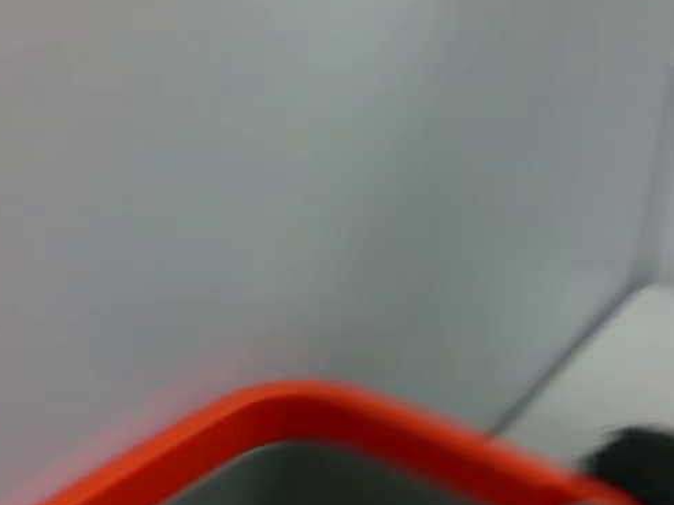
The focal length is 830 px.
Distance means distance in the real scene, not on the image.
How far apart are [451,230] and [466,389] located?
124 mm

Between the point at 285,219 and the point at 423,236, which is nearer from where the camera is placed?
the point at 285,219

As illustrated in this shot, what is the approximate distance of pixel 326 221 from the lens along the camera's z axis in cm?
35.8

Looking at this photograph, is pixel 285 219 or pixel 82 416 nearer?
pixel 82 416

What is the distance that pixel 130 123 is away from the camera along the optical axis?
260mm

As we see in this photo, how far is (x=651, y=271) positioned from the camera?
75.5 centimetres

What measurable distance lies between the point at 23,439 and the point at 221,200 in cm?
10.6

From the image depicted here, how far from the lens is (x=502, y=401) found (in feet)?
1.899

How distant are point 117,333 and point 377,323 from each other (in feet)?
0.548

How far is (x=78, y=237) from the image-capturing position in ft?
0.835

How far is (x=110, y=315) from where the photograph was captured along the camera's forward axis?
10.72 inches

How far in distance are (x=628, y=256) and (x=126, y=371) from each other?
53.1 cm

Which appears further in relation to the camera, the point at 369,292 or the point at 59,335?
the point at 369,292

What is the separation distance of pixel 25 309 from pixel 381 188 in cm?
18.7

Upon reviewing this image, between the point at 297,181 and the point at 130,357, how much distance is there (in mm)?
99

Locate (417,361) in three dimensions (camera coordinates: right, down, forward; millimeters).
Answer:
(44, 61, 461)

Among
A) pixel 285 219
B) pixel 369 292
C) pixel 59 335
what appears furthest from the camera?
pixel 369 292

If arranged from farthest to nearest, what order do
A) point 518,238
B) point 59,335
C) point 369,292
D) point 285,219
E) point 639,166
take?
1. point 639,166
2. point 518,238
3. point 369,292
4. point 285,219
5. point 59,335

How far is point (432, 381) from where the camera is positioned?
48.4cm

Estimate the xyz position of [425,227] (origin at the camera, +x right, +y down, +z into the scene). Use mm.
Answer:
(45, -13, 428)

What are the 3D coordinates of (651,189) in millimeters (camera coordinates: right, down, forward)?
(260, -52, 714)

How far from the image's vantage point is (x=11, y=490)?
0.260 meters

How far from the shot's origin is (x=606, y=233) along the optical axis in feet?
2.164
